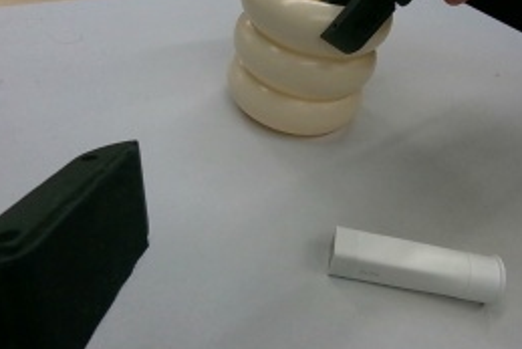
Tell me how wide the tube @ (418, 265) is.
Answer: Around 2.5 centimeters across.
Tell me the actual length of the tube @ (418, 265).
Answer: Roughly 9.1 centimeters at its longest.
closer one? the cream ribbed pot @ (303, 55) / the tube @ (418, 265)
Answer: The tube sits closer.
